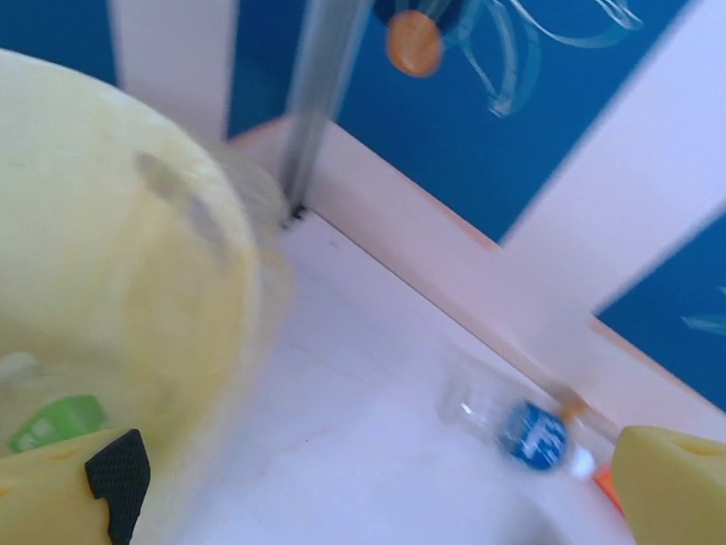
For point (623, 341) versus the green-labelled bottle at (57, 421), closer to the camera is the green-labelled bottle at (57, 421).
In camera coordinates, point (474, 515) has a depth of 46.1 cm.
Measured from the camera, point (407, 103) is 50.2 cm away.
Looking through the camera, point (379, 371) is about 53.0 cm away.
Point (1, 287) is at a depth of 32.6 cm.
